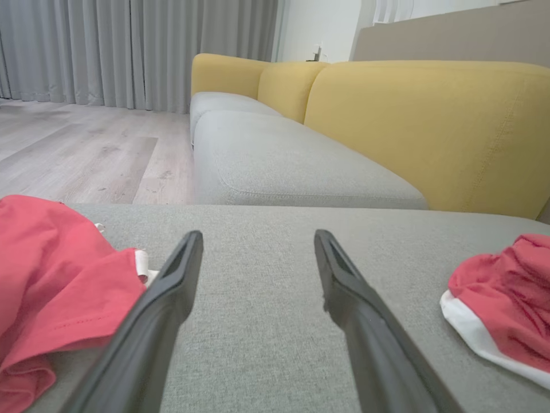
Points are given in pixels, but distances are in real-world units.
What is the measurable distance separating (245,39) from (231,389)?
372.0cm

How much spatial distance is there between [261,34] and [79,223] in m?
3.657

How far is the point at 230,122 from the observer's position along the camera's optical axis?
1139 millimetres

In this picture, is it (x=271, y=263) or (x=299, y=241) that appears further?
(x=299, y=241)

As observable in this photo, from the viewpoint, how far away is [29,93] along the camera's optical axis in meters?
2.811

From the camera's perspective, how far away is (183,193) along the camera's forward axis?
129.5 centimetres

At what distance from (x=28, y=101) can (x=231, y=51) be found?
7.507 feet

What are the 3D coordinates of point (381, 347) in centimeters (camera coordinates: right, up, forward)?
(2.4, -3.2, 6.4)

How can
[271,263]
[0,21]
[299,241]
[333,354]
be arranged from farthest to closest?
[0,21] > [299,241] > [271,263] > [333,354]

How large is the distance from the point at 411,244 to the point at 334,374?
0.234 meters

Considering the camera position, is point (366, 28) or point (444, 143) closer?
point (444, 143)

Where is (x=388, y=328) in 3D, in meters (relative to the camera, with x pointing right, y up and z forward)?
(0.027, -0.029, 0.067)

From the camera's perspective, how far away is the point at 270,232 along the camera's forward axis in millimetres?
344

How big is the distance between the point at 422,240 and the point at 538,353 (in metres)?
0.183

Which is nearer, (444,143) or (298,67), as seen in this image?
(444,143)

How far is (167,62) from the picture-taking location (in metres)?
3.113

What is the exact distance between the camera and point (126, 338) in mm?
61

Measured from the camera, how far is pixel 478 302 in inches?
9.02

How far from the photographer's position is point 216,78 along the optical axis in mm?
2572

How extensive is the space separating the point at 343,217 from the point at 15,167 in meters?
1.656

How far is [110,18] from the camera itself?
278.8 centimetres

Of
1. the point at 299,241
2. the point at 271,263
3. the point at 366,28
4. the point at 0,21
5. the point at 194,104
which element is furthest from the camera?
the point at 0,21

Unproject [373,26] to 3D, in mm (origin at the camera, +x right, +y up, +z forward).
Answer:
(541, 987, 1584)
